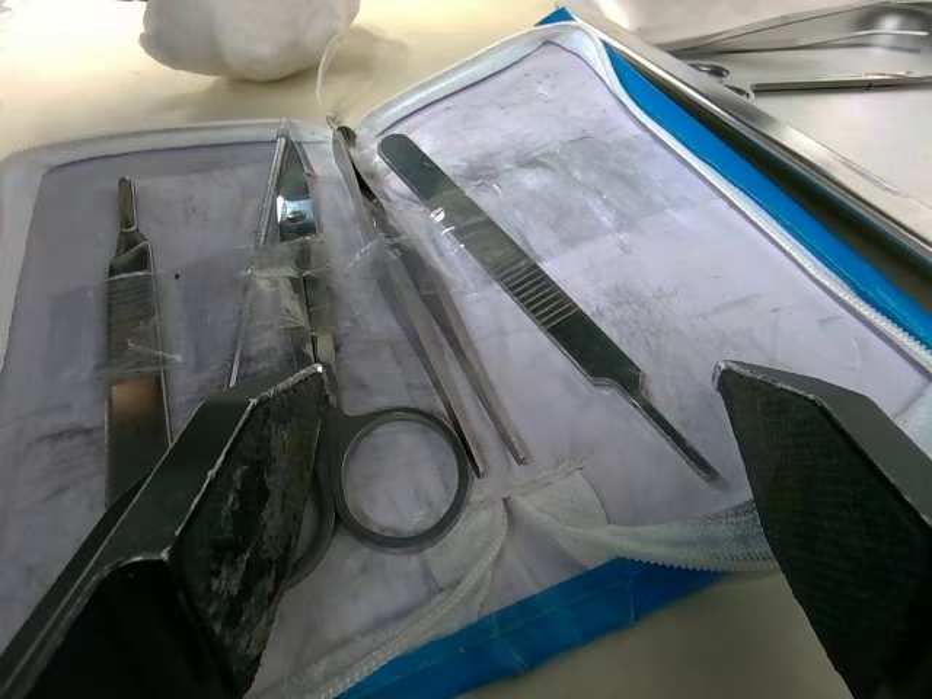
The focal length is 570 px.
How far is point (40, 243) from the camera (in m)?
0.15
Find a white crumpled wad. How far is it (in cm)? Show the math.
Pixel: (249, 31)
Endpoints: (140, 40), (329, 40)
Size in the image = 329 - 140 = 189 px
Physical size ~ 7.2 cm
Depth = focal length * physical size / size in the image = 570 * 7.2 / 189 = 21.7 cm
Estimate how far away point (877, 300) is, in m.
0.12
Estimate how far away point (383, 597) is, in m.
0.08
